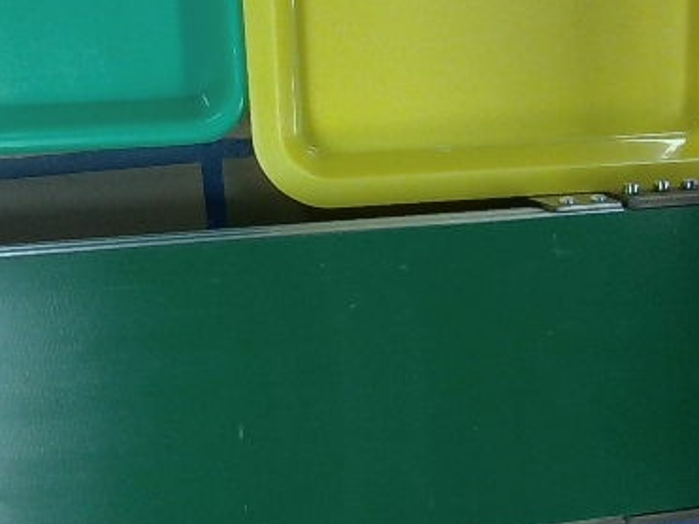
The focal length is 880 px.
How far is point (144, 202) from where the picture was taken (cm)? The range from the camera to point (144, 202) is 43.4 centimeters.
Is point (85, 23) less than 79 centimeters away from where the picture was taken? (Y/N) Y
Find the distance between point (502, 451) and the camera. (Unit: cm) Looking through the camera, point (502, 451) is about 40.4 centimeters away.
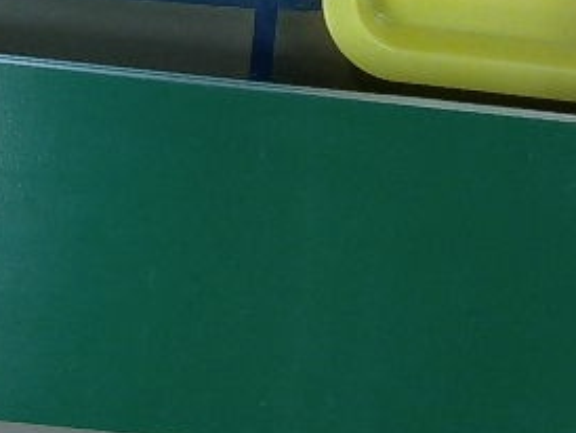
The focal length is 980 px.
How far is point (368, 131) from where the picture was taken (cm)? The range from the camera to point (368, 131) is 38.3 centimeters.
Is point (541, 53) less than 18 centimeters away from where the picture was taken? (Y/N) N
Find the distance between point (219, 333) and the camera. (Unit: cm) Looking through the camera, point (219, 333) is about 39.9 centimeters away.
